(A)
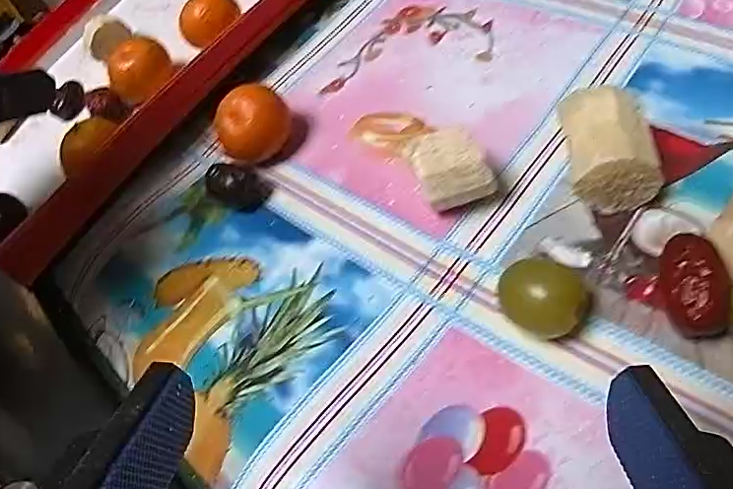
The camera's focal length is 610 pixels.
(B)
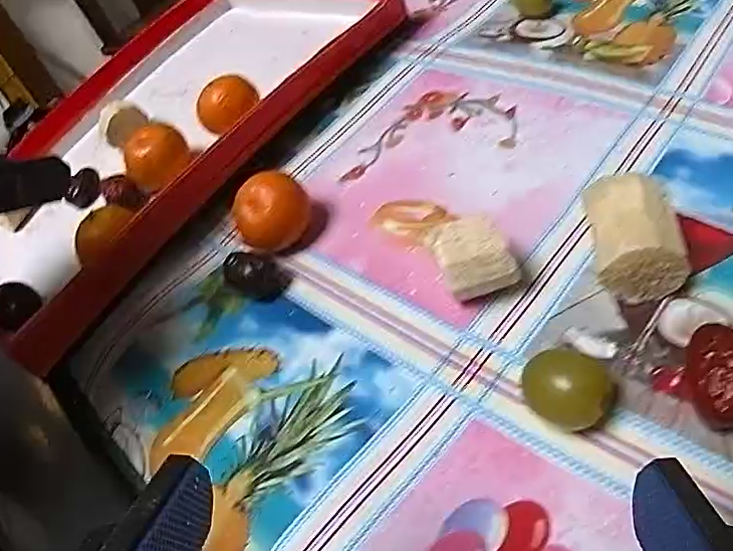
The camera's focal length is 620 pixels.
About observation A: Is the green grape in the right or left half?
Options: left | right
right

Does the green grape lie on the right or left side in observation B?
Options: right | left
right

